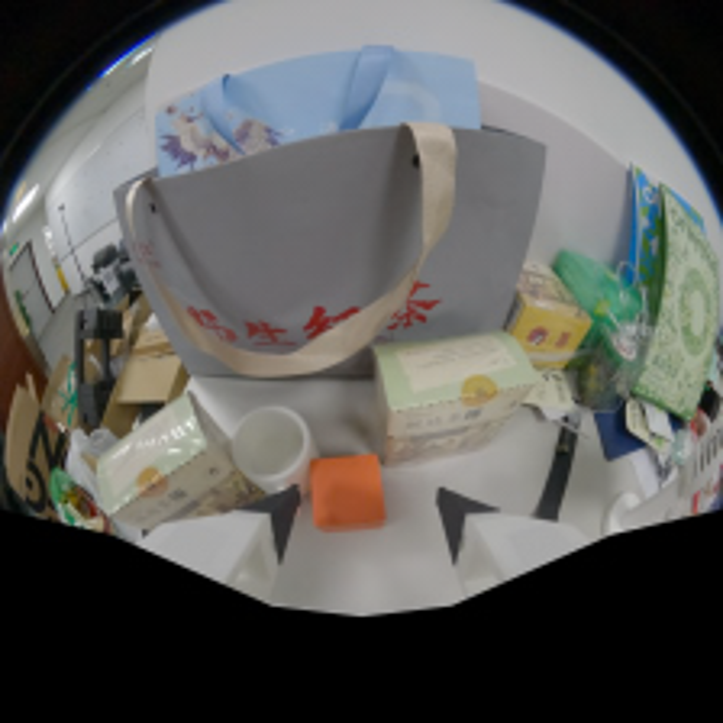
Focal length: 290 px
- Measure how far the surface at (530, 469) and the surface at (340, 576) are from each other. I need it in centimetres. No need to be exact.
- Just about 19 cm.
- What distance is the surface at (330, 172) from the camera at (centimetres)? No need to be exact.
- The depth is 9 cm.
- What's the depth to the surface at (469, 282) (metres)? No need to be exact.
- Approximately 0.18 m.
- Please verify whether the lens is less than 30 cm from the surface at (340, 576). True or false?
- true
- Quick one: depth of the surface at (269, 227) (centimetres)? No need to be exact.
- That's 11 cm.
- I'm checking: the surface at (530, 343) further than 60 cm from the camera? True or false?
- false
